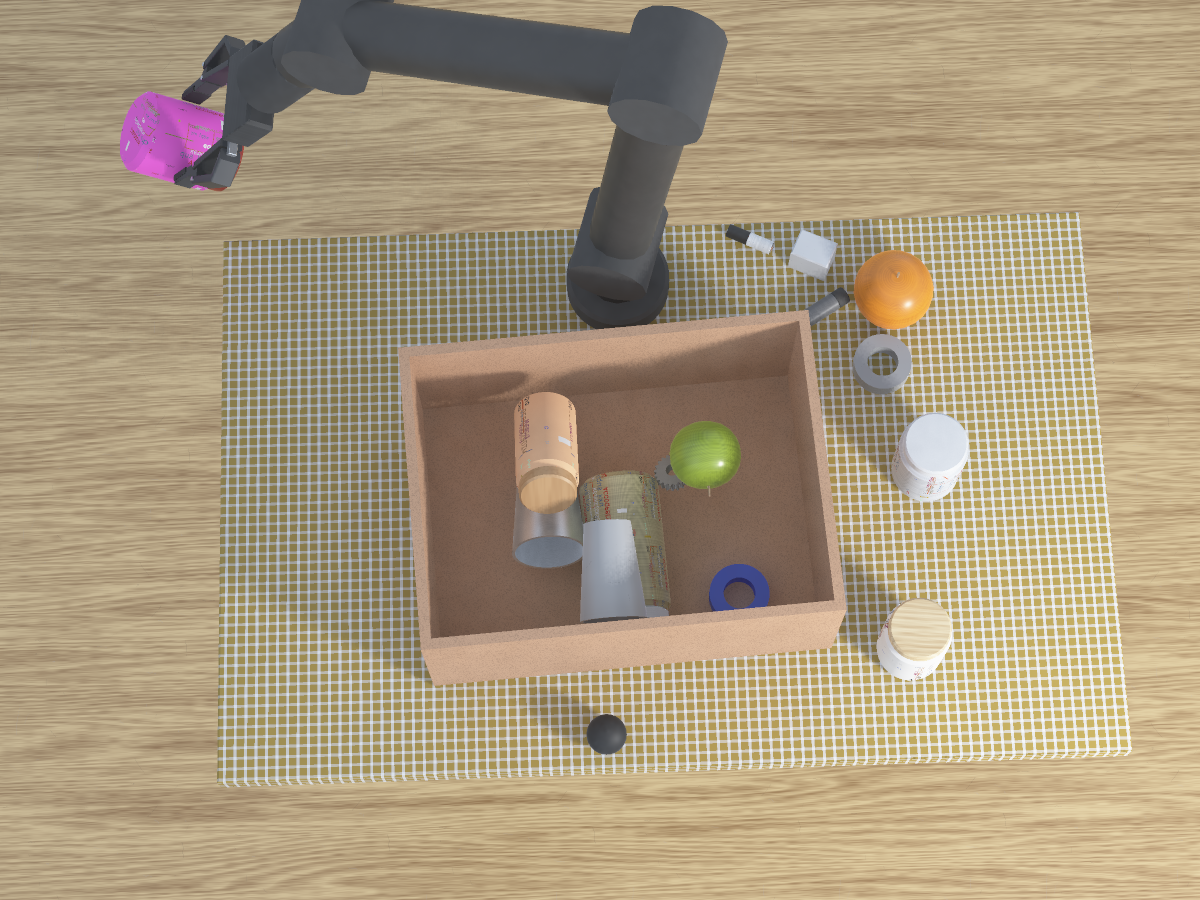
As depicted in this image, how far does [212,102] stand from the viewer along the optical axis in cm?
356.2

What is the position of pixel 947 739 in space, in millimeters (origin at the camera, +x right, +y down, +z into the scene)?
(345, 287, 2400)

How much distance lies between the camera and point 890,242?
8.379 ft

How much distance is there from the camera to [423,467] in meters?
2.41

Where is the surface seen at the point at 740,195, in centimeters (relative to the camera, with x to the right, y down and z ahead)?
(20.4, -37.0, 351.4)

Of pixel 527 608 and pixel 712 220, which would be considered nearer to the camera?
pixel 527 608

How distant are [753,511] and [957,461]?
219 mm

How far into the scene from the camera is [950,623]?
7.662 ft

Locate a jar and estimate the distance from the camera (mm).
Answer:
(546, 452), 2334 mm

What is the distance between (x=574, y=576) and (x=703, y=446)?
209 millimetres

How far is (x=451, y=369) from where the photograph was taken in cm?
238.9

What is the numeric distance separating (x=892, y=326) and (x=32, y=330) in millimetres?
1480

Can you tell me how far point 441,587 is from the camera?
96.29 inches

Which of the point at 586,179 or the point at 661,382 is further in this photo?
the point at 586,179

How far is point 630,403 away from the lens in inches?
98.46

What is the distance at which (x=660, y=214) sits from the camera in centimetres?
231.6

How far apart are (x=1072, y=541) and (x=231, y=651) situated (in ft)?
2.81

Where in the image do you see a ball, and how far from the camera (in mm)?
[606, 734], 2364 mm

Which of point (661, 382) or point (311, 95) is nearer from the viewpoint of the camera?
point (661, 382)
